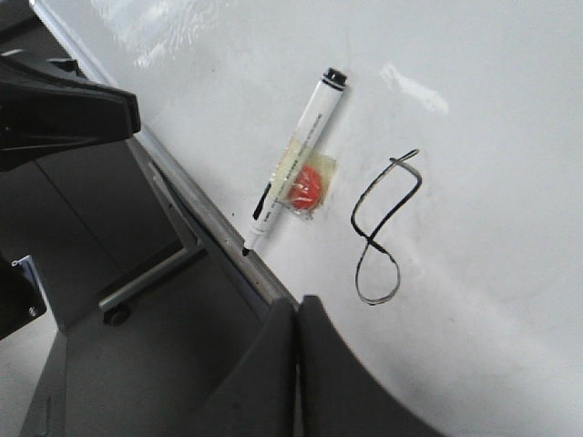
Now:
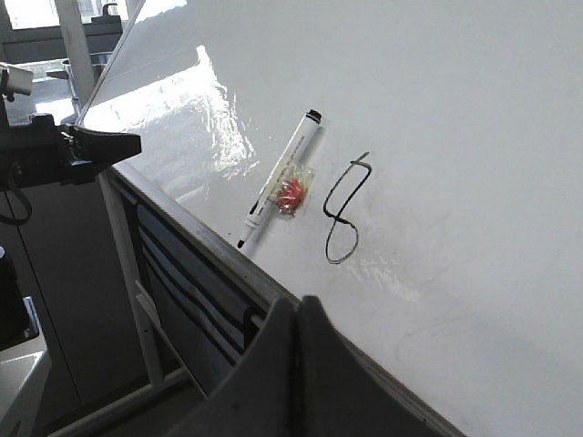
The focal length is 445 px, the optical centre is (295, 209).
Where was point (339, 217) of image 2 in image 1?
[373, 239]
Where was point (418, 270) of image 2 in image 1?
[485, 356]
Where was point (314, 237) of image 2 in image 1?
[340, 256]
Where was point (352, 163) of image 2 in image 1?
[392, 161]
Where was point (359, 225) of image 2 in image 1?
[401, 261]
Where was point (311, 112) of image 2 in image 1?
[331, 74]
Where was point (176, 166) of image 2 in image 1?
[158, 96]
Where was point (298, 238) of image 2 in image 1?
[319, 252]
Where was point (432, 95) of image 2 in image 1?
[530, 75]
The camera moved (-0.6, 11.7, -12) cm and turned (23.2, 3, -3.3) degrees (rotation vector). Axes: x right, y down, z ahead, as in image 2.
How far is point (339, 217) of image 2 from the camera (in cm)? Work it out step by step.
Same point in image 1: (373, 239)
Lens distortion: small
With the camera's turn undone = (373, 239) rotated by (-23.2, -3, 3.3) degrees = (349, 440)
Parallax in y = 440 − 217 = 223 px
Pixels from centre = 440 − 209 = 231 px
Depth = (focal length × move down − pixels from centre × move ahead) / parallax = (445 × 11.7 − 231 × (-12)) / 223 = (5206.5 − (-2772)) / 223 = 7978.5 / 223 = 35.8 cm
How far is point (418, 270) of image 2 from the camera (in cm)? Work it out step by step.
Same point in image 1: (485, 356)
Lens distortion: small
With the camera's turn undone = (485, 356) rotated by (-23.2, -3, 3.3) degrees = (488, 609)
Parallax in y = 609 − 270 = 339 px
Pixels from centre = 609 − 209 = 400 px
Depth = (focal length × move down − pixels from centre × move ahead) / parallax = (445 × 11.7 − 400 × (-12)) / 339 = (5206.5 − (-4800)) / 339 = 10006.5 / 339 = 29.5 cm
